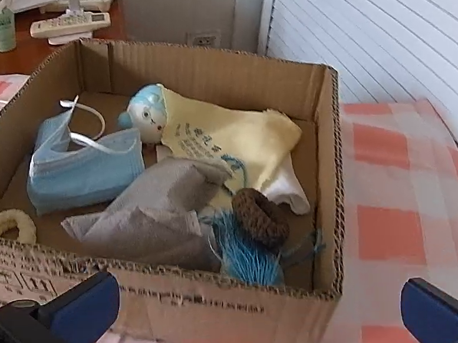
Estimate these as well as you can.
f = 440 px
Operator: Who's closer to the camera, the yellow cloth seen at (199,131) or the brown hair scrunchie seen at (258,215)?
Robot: The brown hair scrunchie.
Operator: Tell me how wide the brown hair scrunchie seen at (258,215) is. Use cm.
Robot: 4.3 cm.
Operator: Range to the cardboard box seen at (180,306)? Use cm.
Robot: 21.3 cm.
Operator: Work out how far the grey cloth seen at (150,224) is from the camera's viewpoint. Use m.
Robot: 0.241 m.
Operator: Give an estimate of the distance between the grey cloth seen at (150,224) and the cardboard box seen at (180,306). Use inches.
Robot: 2.1 in.
